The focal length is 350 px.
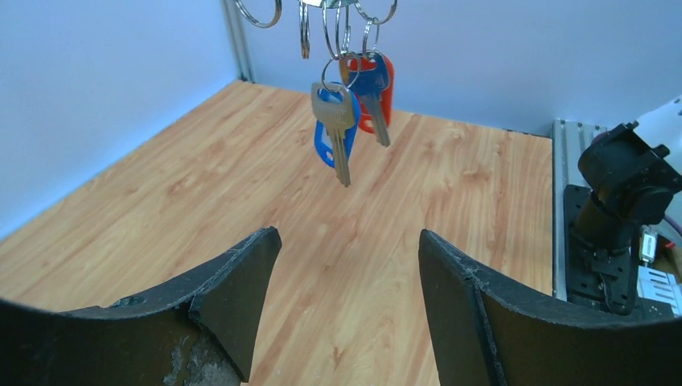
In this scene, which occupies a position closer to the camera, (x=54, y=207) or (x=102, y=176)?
(x=54, y=207)

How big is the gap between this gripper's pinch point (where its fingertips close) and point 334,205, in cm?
37.0

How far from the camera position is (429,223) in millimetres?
487

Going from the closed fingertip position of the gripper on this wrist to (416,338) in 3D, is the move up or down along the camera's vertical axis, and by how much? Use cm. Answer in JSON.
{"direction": "down", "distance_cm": 13.4}

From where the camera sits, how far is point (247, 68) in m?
0.882

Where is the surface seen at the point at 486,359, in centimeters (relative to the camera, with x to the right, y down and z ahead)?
(3.1, 3.6, 7.7)

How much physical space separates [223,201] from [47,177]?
0.941 feet

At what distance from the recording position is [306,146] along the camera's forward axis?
2.076ft

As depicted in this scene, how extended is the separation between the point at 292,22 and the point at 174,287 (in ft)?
2.621

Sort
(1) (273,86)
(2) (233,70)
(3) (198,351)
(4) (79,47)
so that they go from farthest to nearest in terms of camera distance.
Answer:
(2) (233,70), (1) (273,86), (4) (79,47), (3) (198,351)

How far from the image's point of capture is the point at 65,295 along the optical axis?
415mm

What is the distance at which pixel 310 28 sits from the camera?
0.759 m

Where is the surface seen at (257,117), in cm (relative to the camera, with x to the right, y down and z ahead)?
(-18.4, -16.1, 71.2)

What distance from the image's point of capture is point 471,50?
66.1 centimetres

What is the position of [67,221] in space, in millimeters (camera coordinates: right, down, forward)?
(-413, 37, 507)

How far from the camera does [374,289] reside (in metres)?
0.413

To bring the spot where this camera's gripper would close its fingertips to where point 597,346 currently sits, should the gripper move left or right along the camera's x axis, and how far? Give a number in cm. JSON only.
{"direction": "right", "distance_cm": 3.5}

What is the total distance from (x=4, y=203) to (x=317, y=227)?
0.458m

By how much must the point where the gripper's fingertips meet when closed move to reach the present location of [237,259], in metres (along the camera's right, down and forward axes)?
(-0.032, 0.002, -0.044)

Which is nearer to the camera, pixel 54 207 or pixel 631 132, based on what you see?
pixel 631 132

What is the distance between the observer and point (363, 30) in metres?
0.716

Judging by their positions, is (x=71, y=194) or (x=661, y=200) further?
(x=71, y=194)

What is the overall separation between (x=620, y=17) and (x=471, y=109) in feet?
0.896

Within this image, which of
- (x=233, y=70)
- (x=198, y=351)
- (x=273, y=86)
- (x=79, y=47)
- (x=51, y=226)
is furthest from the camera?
(x=233, y=70)

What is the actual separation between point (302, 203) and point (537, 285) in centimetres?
32.9

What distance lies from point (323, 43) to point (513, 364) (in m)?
0.797

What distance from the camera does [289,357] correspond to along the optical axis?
356 millimetres
